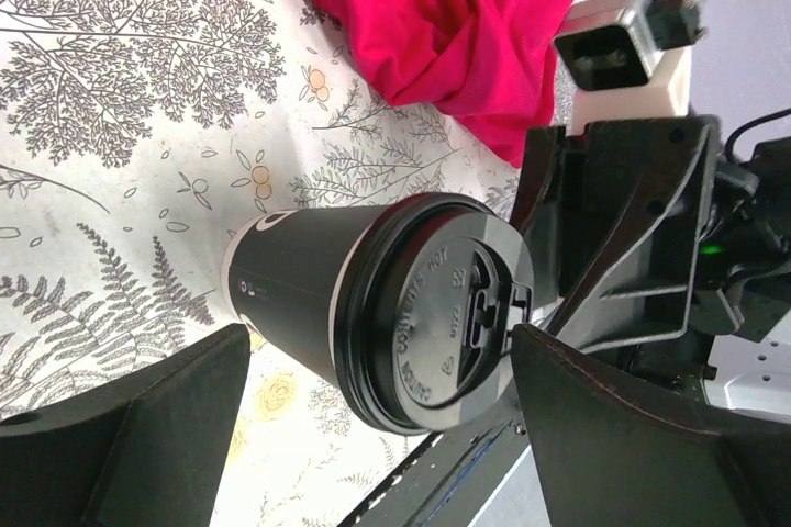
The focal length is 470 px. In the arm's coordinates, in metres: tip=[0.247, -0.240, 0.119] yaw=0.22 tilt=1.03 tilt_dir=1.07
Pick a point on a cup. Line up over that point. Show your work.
Cup: pixel (381, 288)
Spot straight below the gripper: (382, 327)
Error right in the picture: about -0.006 m
Error up in the picture: about 0.015 m
Picture right, in the arm's axes = (cos(yaw), sin(yaw)) = (cos(0.22), sin(0.22)) = (0.976, 0.218)
Picture up, in the arm's axes = (-sin(yaw), cos(yaw)) = (-0.218, 0.976)
Move = error right * picture right + error up * picture up = -0.006 * (0.976, 0.218) + 0.015 * (-0.218, 0.976) = (-0.009, 0.013) m
Target = tip + move = (0.247, -0.240) + (-0.009, 0.013) = (0.238, -0.227) m
Distance to move = sqrt((-0.009)^2 + 0.013^2) = 0.016 m
Lined up already (within 0.02 m)? 0.016 < 0.02, so yes
